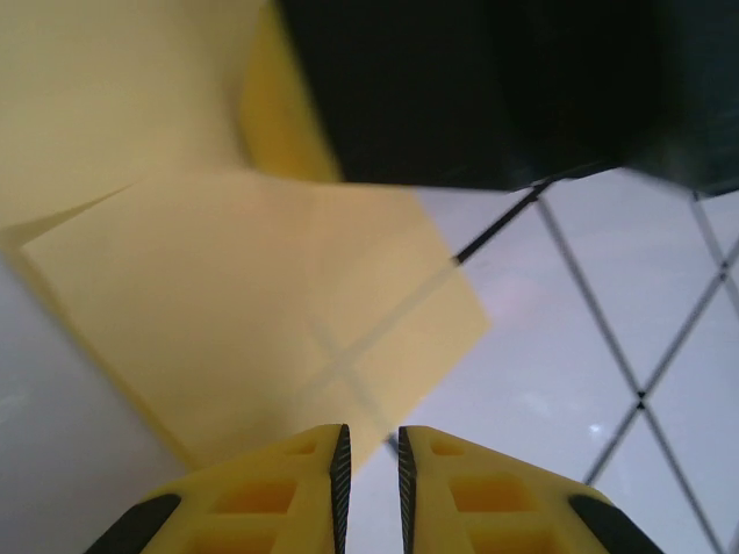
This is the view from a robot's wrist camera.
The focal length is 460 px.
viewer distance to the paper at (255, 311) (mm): 115
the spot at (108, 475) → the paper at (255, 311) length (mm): 47
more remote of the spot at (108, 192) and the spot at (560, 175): spot at (108, 192)
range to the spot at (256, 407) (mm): 113
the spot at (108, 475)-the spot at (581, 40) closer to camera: spot at (581, 40)
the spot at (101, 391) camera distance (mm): 97
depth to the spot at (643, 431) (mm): 190
